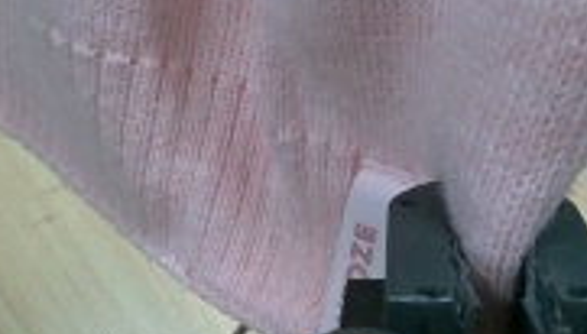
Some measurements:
(1) What's the depth to the spot at pixel [465, 244]?
Solution: 3.5 in
(2) Judging from the image, how far is the small white label seen at [361, 248] from the hem seen at [222, 53]?
Solution: 1.9 in
(3) Camera distance of the hem seen at [222, 53]?
Solution: 5.9 in
(4) Let me check the distance from the spot at pixel [72, 228] to the spot at pixel [173, 115].
Solution: 10.8 in
(5) Say the depth of the spot at pixel [238, 228].
Solution: 6.3 in
(6) For this image, determine the depth of the small white label seen at [361, 248].
Solution: 5.3 in
(7) By what amount is the spot at pixel [8, 261] deeper than the spot at pixel [287, 196]?
Solution: 9.8 in
